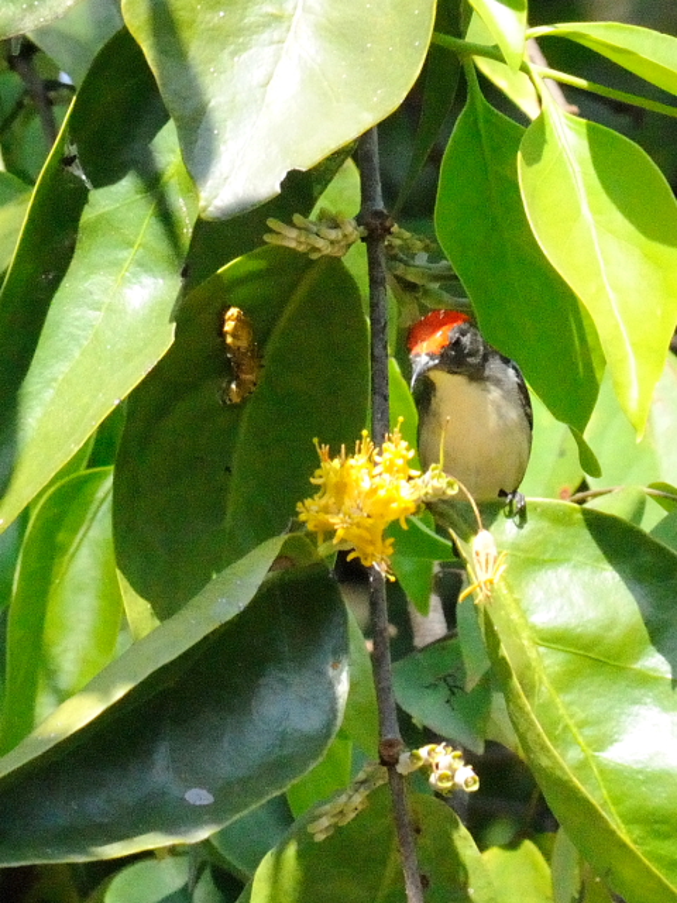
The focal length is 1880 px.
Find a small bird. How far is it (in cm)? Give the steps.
Position in the image: (470, 407)
Opposite edges: (433, 311), (518, 511)
Span in the image = √((518 − 433)² + (511 − 311)²) = 217 px
Physical span ≈ 6.3 cm
Depth = focal length × physical span / span in the image = 1880 × 6.3 / 217 = 54.6 cm
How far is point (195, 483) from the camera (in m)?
0.357
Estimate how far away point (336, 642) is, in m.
0.329
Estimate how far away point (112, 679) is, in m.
0.299
